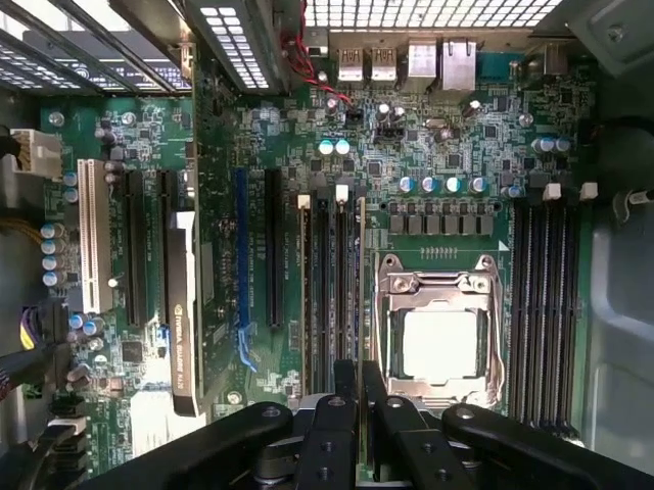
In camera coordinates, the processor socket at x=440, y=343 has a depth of 232mm.
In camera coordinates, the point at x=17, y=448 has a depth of 222mm.
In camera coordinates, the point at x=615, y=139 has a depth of 214mm.
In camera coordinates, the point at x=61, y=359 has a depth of 230mm.
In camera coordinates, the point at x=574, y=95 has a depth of 230mm.
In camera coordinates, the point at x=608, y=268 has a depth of 226mm.
